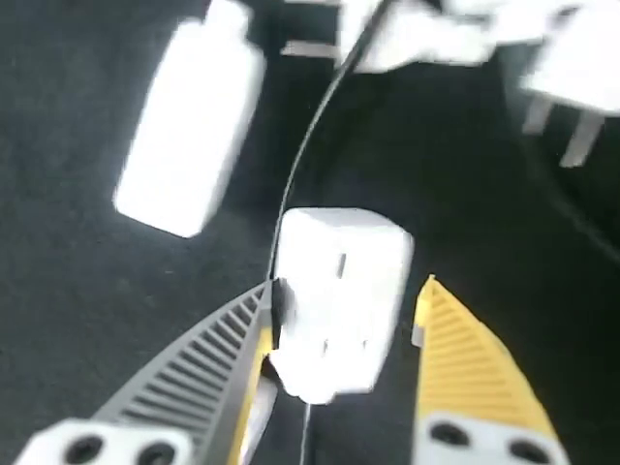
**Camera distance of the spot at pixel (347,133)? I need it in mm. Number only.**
121

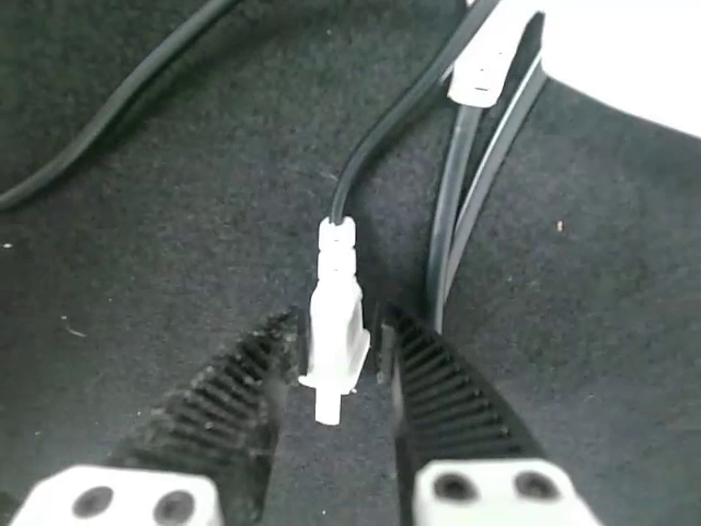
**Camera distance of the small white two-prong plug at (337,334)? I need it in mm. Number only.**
119

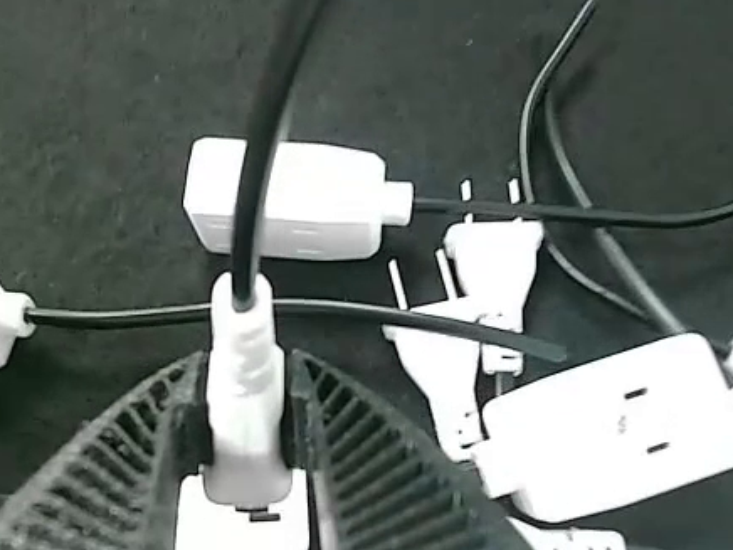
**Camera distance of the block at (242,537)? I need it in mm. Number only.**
163

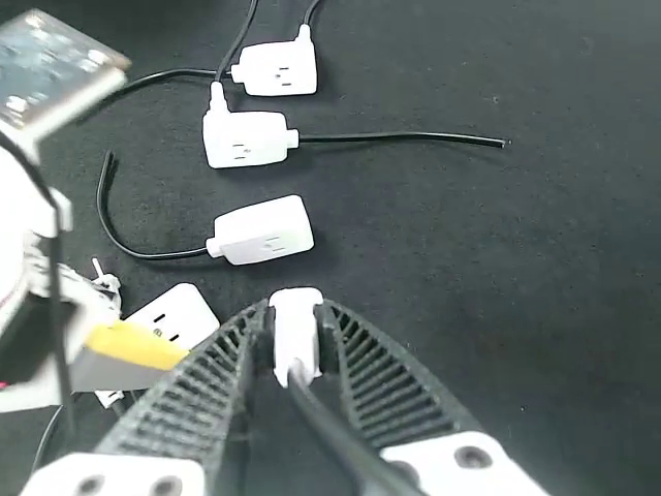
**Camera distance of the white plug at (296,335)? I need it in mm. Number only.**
121

